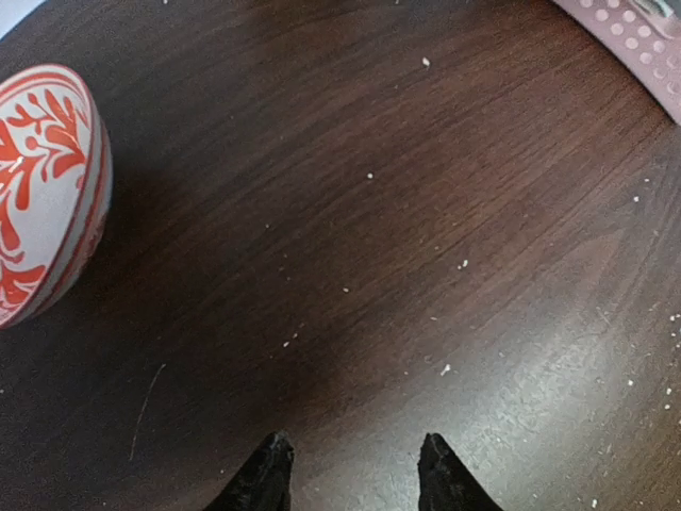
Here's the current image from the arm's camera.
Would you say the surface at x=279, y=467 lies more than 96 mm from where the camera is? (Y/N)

N

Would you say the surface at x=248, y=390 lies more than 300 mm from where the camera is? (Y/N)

N

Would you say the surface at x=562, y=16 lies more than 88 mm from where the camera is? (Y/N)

Y

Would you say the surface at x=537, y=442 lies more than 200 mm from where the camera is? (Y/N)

N

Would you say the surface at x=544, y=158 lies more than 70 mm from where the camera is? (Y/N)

Y

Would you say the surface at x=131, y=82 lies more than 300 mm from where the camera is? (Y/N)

N

